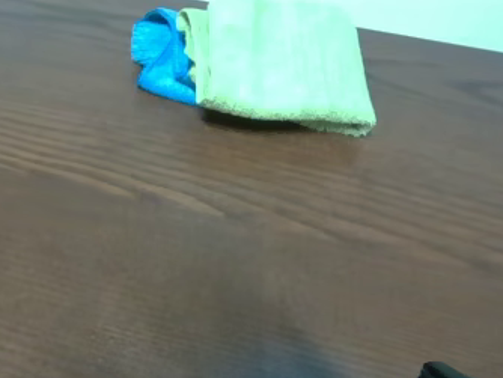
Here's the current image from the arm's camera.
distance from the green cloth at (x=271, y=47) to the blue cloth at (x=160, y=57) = 9.5 cm.
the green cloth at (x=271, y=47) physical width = 14.2 cm.
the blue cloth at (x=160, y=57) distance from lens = 41.6 cm.
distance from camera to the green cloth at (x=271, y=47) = 38.2 cm.
